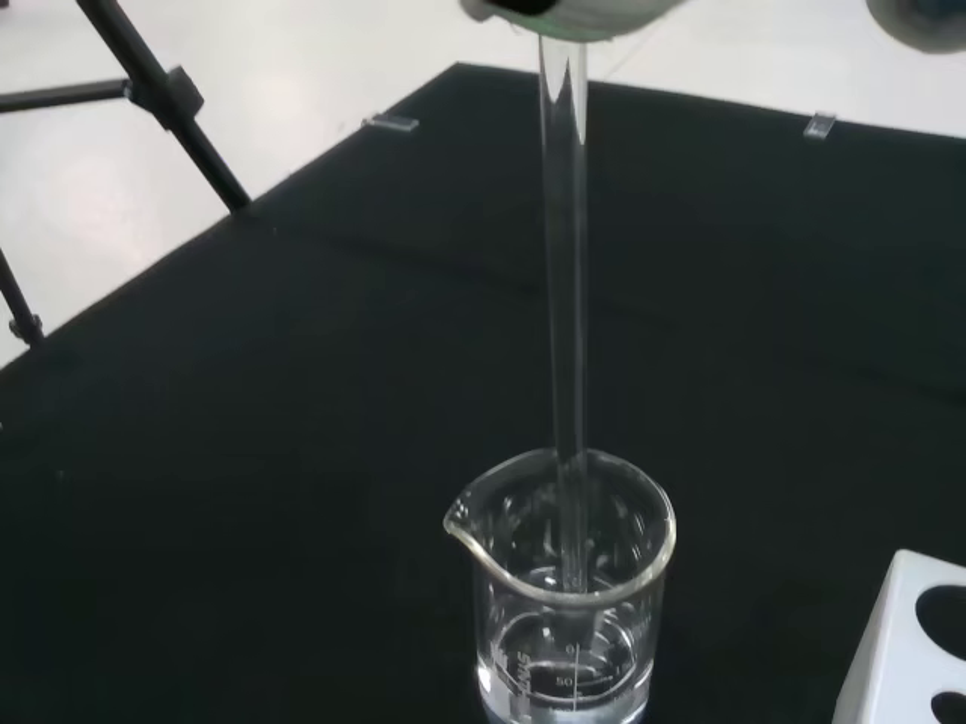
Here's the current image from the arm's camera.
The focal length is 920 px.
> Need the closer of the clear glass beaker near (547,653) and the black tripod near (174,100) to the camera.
The nearer one is the clear glass beaker.
